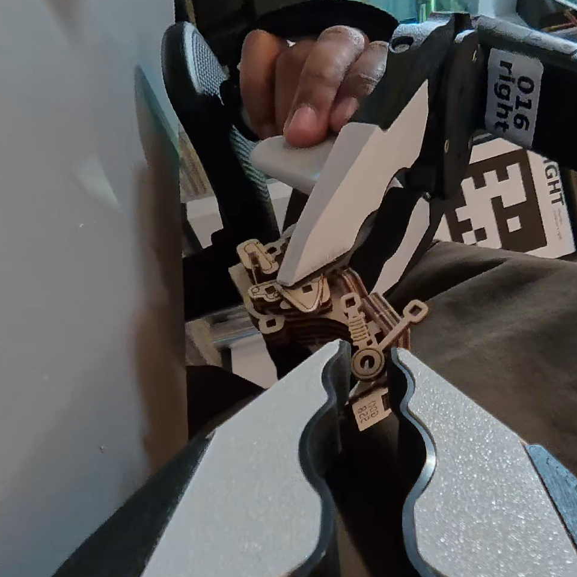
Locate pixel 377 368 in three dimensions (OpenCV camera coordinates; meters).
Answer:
(0.028, 0.026, 0.146)

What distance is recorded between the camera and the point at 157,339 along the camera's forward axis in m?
0.192

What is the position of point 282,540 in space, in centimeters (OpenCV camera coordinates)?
(-0.1, 3.9, 6.9)

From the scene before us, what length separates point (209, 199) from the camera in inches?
15.93

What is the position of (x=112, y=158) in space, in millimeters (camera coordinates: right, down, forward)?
(-61, -43, 210)

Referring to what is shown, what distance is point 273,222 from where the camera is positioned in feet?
1.035

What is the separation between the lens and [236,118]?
10.86 inches

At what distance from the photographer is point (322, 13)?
10.30 inches

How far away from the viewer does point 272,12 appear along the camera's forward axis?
0.875 ft

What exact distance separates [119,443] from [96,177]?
93 millimetres

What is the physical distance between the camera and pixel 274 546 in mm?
69

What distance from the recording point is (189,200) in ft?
1.167

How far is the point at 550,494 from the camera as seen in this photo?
71 mm
